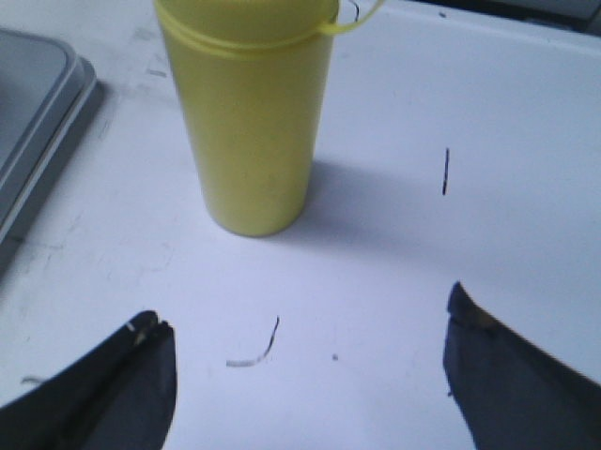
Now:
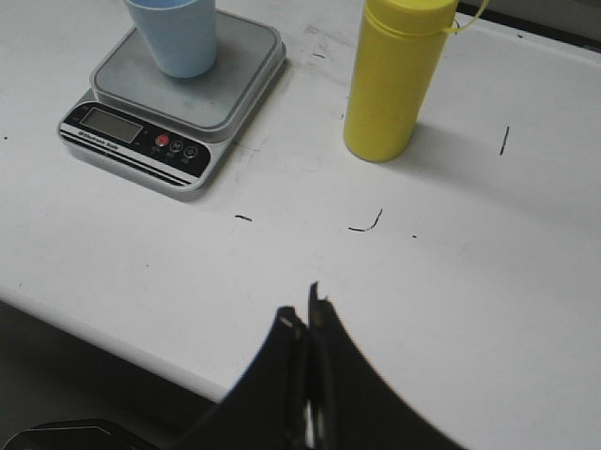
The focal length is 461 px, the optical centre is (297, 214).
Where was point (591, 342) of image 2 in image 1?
out of view
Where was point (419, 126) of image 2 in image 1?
[320, 166]
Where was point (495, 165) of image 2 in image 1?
[438, 212]
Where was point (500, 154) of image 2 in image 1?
[443, 193]
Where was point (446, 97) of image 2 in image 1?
[354, 115]
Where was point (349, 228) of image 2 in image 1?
[228, 363]
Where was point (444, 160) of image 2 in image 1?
[364, 216]
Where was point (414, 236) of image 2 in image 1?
[335, 357]
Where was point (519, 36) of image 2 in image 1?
[442, 14]
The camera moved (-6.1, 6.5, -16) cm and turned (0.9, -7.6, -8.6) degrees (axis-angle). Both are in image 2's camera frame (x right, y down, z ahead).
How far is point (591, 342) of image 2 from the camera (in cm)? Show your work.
Same point in image 1: out of view, so can't triangulate
Estimated depth ≈ 35.4 cm
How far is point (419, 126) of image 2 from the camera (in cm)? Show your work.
Same point in image 1: (320, 166)
Lens distortion: small
Corrected for the turn = (320, 166) rotated by (-0.9, 7.6, 8.6) degrees = (388, 181)
Disparity in y = 181 - 126 = 55 px
Pixels from centre = 181 - 214 = -33 px
Depth = (focal length * move down - pixels from centre * move ahead) / disparity = (461 * 6.5 - (-33) * (-16)) / 55 = (2996.5 - 528) / 55 = 2468.5 / 55 = 44.9 cm
